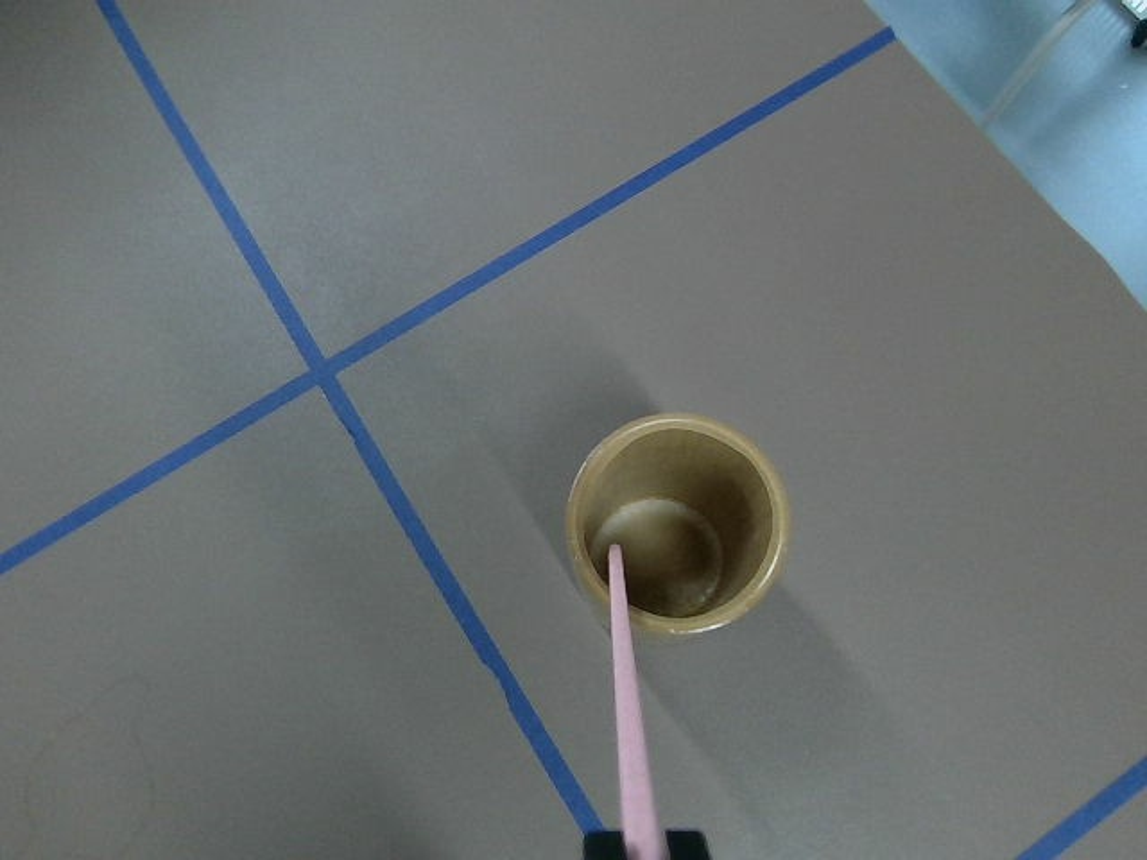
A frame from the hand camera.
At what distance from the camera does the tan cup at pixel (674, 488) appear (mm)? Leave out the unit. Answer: 394
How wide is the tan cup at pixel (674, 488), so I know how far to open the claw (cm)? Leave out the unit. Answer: 8
